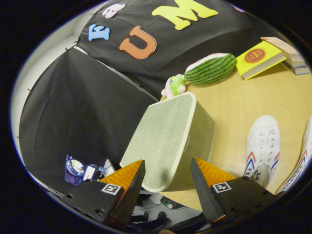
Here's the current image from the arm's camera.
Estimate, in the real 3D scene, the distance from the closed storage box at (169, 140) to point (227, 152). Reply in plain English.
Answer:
Going straight from the closed storage box at (169, 140) to point (227, 152) covers 17.5 cm.
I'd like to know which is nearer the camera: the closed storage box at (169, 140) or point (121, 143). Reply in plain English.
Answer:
Comparing the closed storage box at (169, 140) and point (121, 143), the smaller distance from the camera belongs to the closed storage box at (169, 140).
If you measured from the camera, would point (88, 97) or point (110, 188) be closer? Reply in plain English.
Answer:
Between point (110, 188) and point (88, 97), the nearer to the camera turns out to be point (110, 188).
